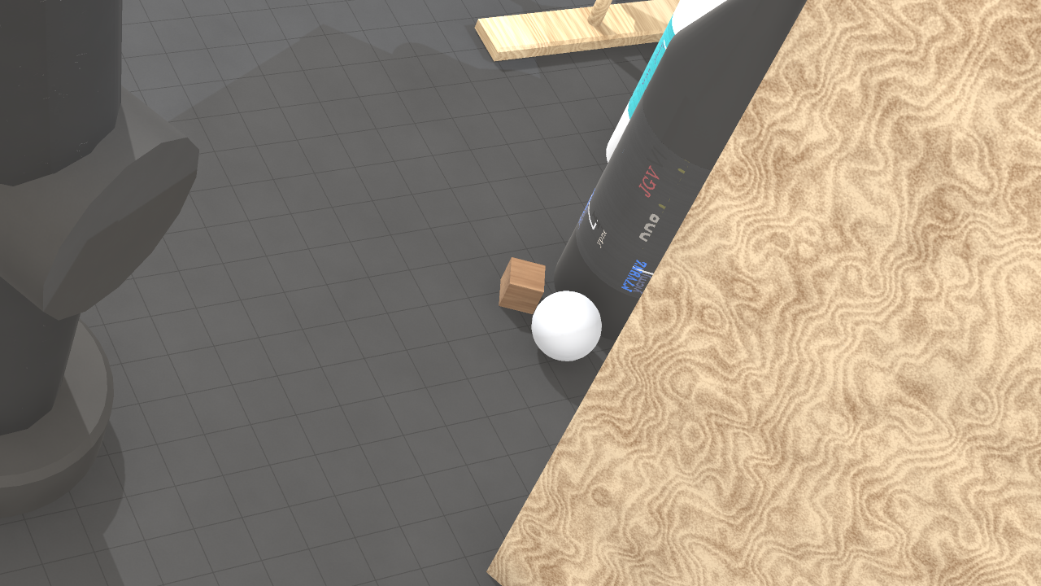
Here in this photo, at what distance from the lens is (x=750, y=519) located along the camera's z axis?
39.93 inches

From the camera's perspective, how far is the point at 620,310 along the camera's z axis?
1.266 meters

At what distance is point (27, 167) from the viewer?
912mm

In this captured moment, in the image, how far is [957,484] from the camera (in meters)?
0.928

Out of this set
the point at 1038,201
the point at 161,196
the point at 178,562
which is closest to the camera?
the point at 1038,201

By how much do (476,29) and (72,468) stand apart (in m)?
0.462

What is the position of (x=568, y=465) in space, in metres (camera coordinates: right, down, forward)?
(0.023, 0.083, 1.072)

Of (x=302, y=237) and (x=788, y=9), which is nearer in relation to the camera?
(x=788, y=9)

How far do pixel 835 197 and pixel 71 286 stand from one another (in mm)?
330

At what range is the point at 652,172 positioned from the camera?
1.193m

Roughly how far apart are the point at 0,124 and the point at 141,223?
0.109 m

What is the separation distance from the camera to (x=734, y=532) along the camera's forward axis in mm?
1025

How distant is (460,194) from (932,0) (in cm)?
53.8

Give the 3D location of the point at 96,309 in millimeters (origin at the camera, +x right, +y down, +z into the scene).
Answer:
(-227, 9, 1181)

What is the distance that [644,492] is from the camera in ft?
3.440

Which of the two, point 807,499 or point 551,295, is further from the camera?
point 551,295

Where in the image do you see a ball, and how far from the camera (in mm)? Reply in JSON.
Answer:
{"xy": [566, 325], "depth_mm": 1233}

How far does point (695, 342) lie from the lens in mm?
980
